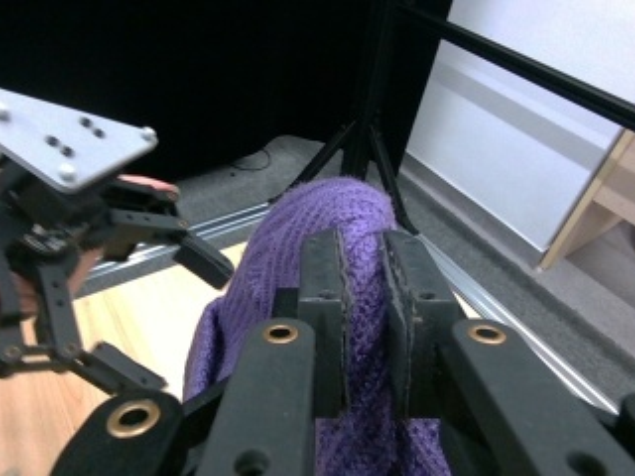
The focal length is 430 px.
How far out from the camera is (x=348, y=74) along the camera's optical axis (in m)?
1.752

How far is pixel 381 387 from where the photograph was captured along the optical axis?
90 millimetres

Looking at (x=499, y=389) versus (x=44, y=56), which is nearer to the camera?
(x=499, y=389)

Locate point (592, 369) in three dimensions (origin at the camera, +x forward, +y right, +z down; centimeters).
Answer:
(124.0, 80.2, 38.5)

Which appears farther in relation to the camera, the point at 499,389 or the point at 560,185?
the point at 560,185

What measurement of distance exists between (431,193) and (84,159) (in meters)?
1.723

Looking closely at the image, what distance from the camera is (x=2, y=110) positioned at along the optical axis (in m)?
0.180

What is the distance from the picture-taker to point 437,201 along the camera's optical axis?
5.834 ft

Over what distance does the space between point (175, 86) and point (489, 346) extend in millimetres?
1482

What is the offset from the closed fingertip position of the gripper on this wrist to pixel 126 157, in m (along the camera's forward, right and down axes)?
(0.103, -0.106, -0.047)

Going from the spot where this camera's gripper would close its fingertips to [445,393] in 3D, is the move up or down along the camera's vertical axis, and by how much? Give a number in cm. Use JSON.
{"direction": "down", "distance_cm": 2.1}

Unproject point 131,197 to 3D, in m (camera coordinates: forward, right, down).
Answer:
(0.269, -0.115, -0.025)

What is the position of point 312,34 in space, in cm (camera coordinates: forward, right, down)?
(157.9, -1.8, -74.7)

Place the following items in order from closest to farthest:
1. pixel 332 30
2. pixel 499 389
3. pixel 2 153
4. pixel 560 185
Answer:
pixel 499 389 → pixel 2 153 → pixel 560 185 → pixel 332 30

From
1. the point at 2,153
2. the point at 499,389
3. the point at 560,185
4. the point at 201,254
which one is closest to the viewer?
the point at 499,389

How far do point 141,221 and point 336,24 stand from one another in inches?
61.50

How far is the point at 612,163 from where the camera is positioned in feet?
4.049

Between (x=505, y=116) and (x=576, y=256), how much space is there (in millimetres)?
606

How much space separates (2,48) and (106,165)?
3.805 ft

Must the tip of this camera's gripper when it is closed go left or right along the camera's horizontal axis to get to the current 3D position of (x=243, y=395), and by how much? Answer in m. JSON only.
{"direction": "left", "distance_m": 0.020}

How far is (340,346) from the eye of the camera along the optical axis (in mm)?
77

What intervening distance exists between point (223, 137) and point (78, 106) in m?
0.509

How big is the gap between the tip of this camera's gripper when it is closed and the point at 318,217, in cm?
1.9

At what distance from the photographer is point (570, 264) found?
5.100ft

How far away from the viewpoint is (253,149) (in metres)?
1.747

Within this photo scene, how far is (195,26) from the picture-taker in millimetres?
1299
